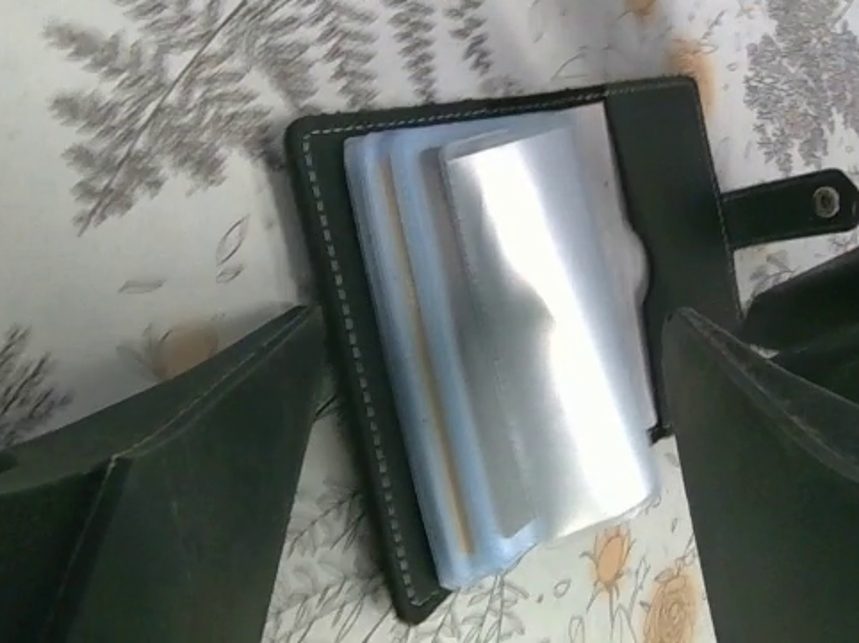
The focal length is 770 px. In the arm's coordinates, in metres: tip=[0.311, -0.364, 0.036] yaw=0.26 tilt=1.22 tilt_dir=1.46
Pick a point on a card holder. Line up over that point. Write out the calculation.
Card holder: at (654, 125)
Spot straight below the gripper: (446, 323)
Error right in the picture ≈ 0.084 m
Error up in the picture ≈ 0.064 m
Picture right, in the arm's axes = (cos(yaw), sin(yaw)) = (cos(0.26), sin(0.26)) = (0.966, 0.257)
Picture up, in the arm's axes = (-sin(yaw), cos(yaw)) = (-0.257, 0.966)
Move = error right * picture right + error up * picture up = 0.084 * (0.966, 0.257) + 0.064 * (-0.257, 0.966) = (0.065, 0.083) m
Goal = tip + move = (0.311, -0.364) + (0.065, 0.083) = (0.376, -0.281) m
Length of the move = sqrt(0.065^2 + 0.083^2) = 0.105 m
Already lined up (within 0.02 m)? 0.105 >= 0.02, so no
